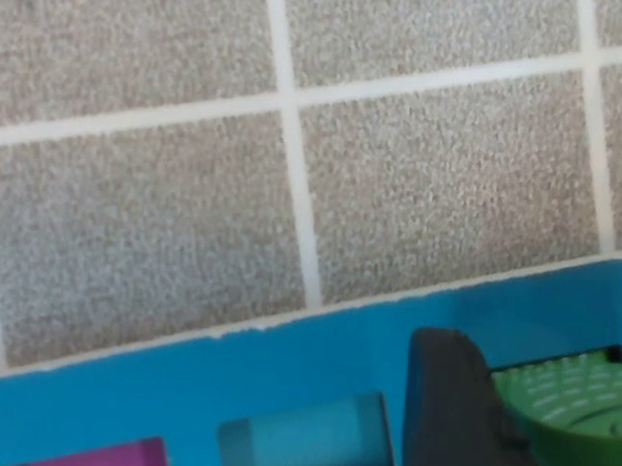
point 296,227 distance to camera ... 14 cm
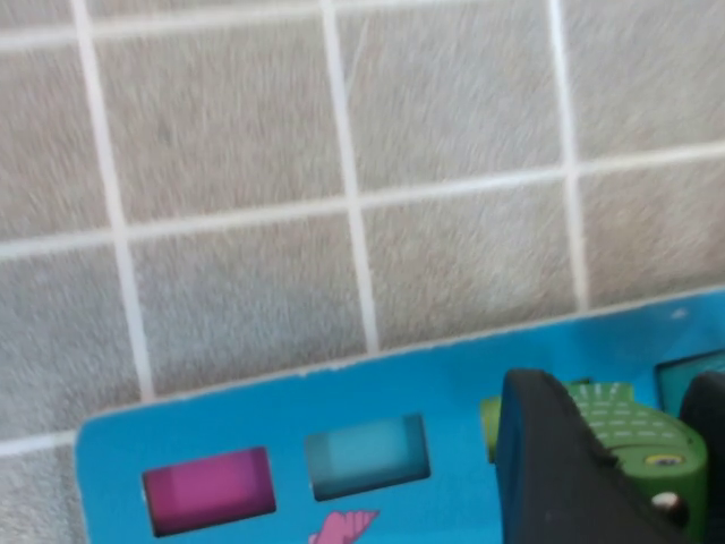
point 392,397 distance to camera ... 15 cm
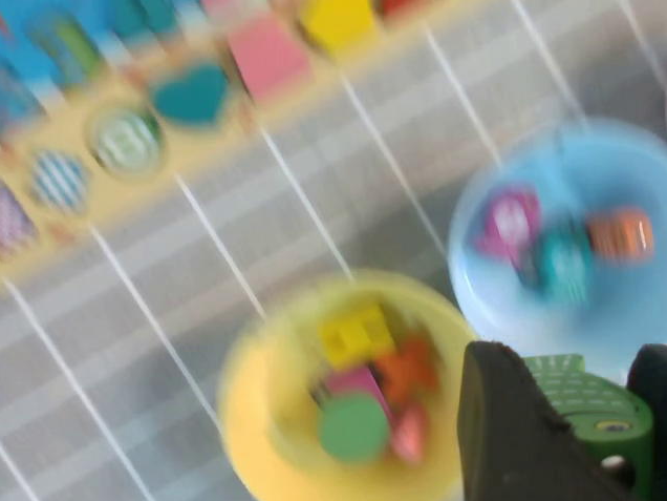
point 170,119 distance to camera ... 32 cm
